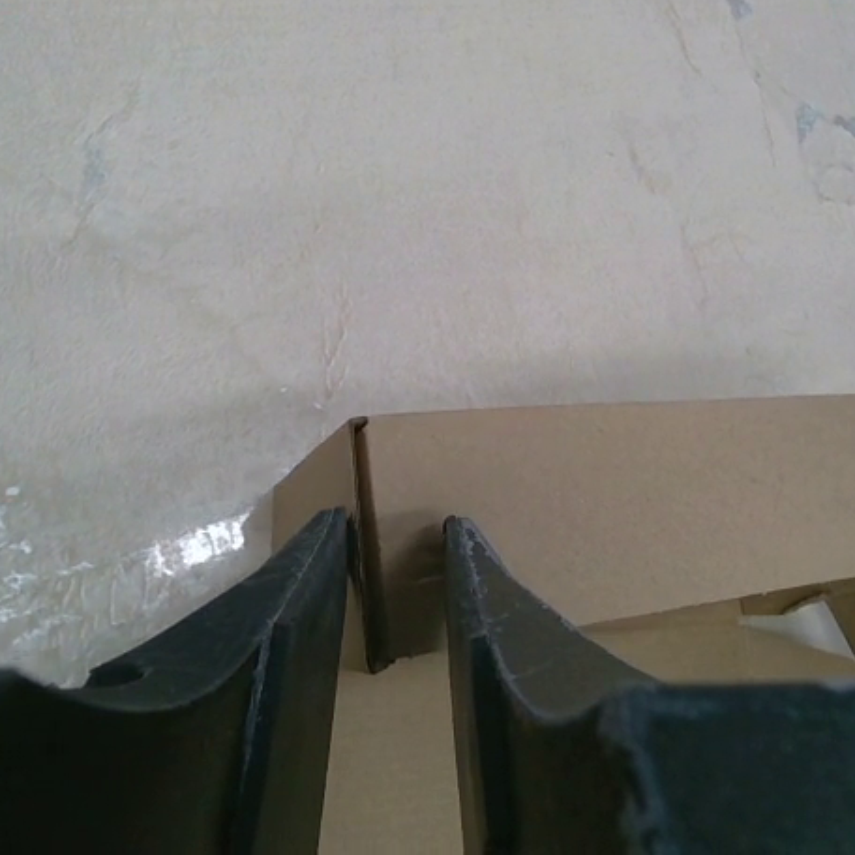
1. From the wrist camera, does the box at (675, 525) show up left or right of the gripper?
right
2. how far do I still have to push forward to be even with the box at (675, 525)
Around 1.2 cm to go.
